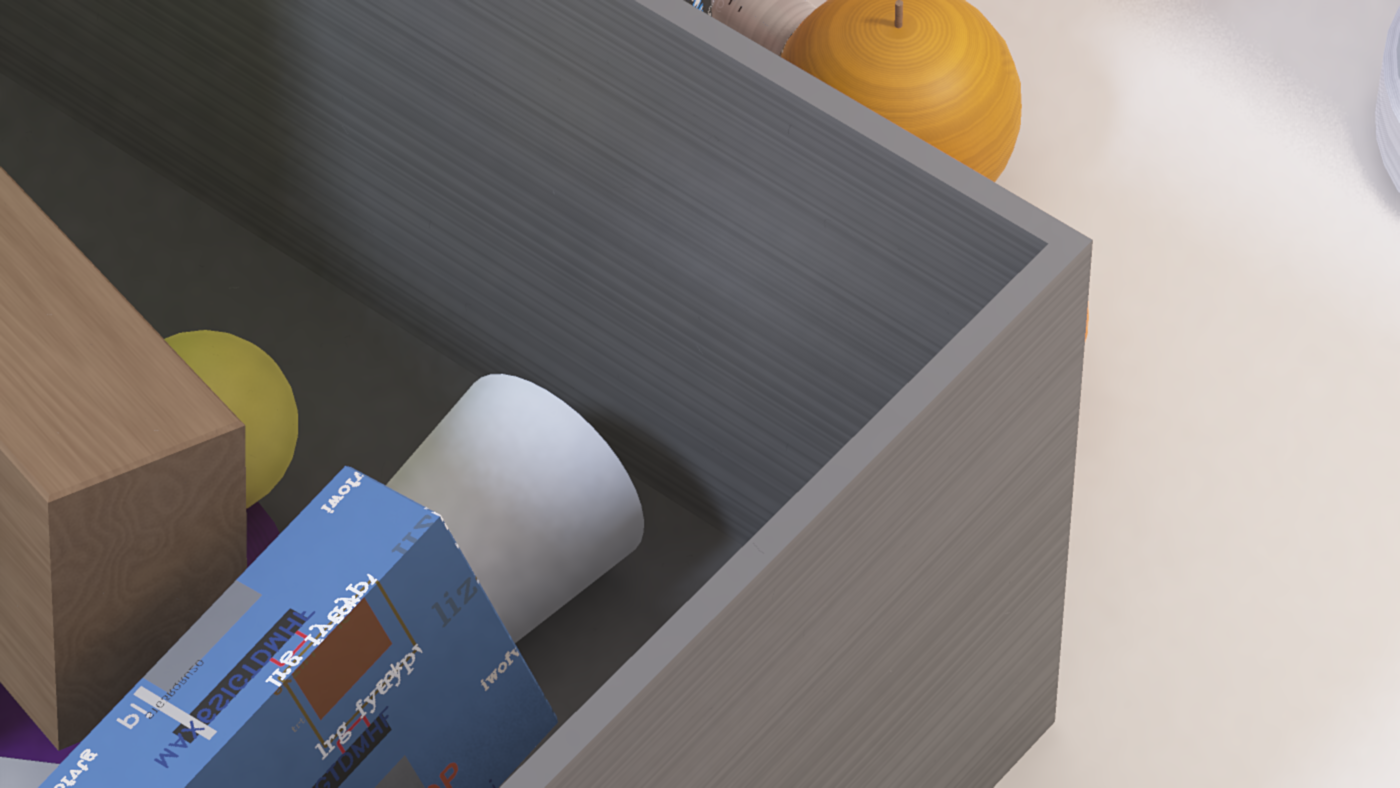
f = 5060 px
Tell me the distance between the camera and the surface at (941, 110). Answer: about 1.58 m
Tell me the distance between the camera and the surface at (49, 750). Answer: about 1.50 m
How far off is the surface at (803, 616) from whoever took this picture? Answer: about 1.31 m
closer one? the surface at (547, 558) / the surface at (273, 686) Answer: the surface at (273, 686)
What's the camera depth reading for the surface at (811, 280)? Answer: about 1.43 m
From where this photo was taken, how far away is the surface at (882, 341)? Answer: about 1.43 m
